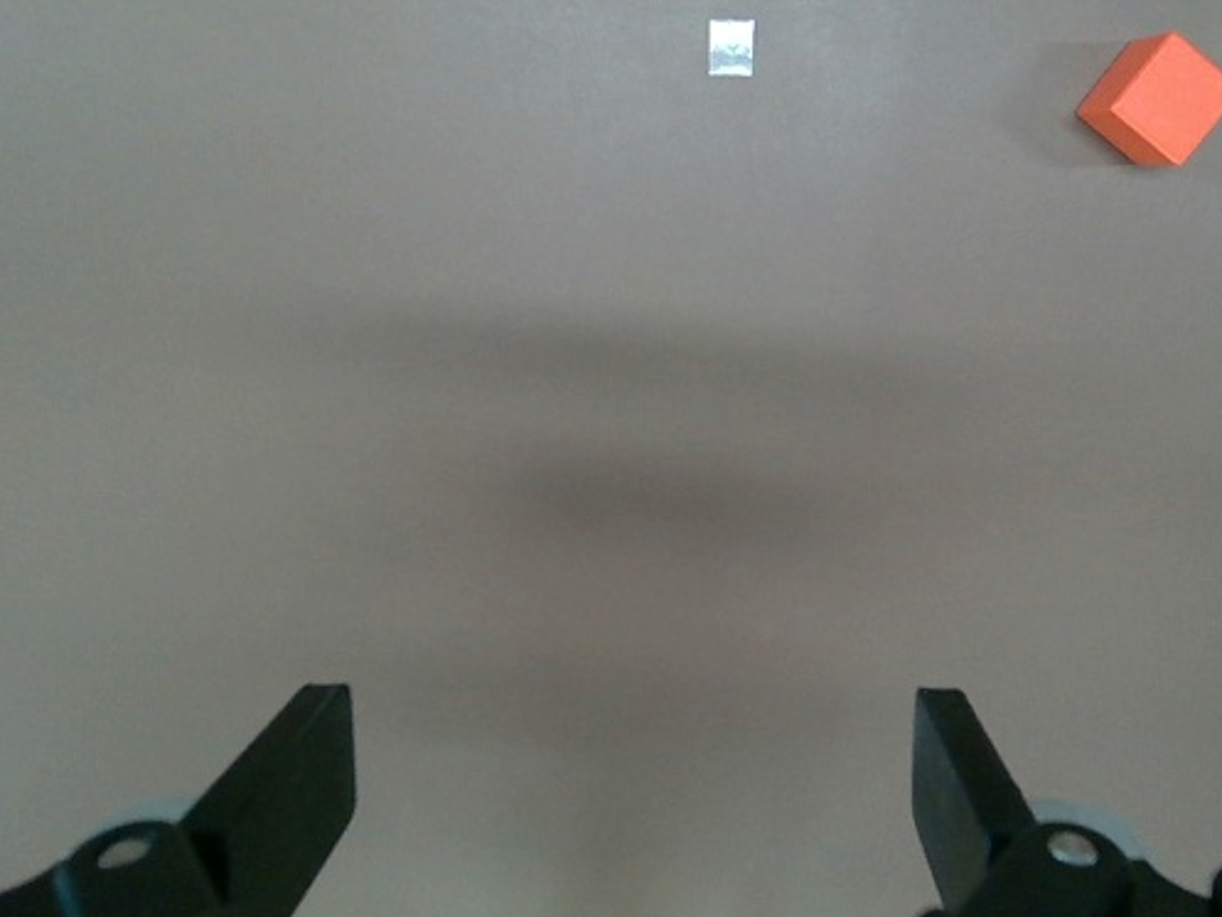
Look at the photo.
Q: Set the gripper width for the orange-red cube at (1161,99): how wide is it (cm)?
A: About 6.0 cm.
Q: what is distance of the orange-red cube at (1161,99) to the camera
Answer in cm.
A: Its depth is about 48.3 cm.
